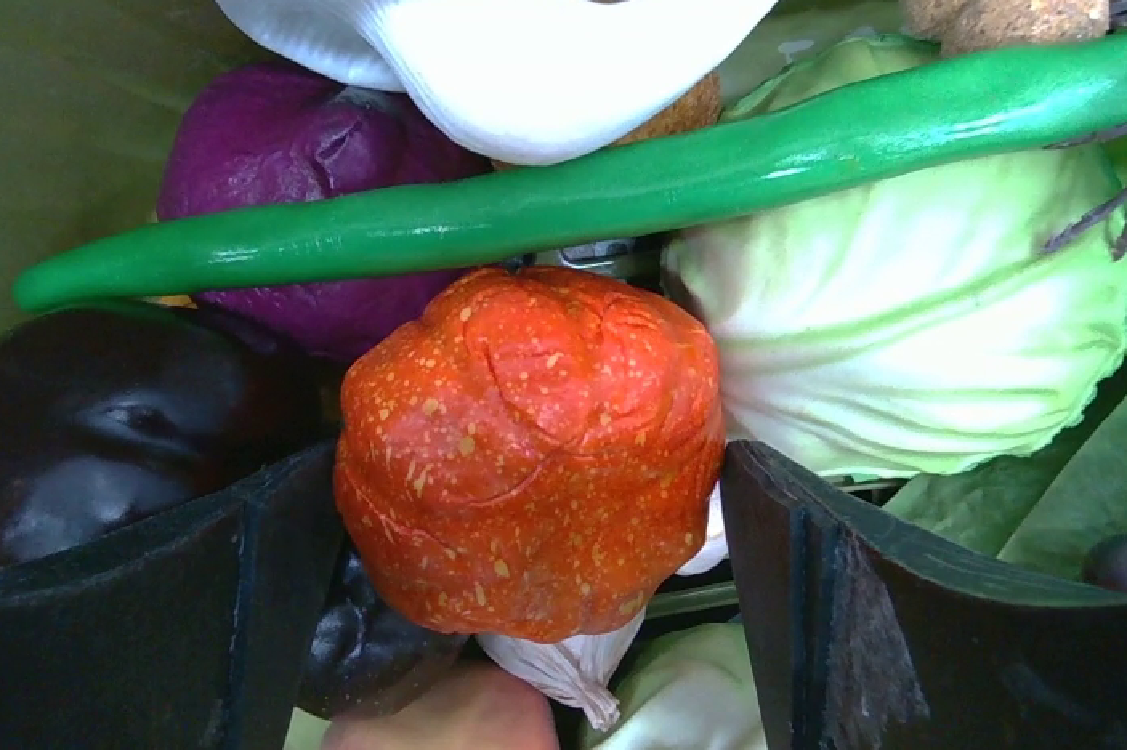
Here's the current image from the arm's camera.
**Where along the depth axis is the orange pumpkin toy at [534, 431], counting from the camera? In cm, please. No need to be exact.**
Approximately 11 cm.

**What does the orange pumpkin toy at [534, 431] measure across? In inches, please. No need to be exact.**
It's about 3 in across.

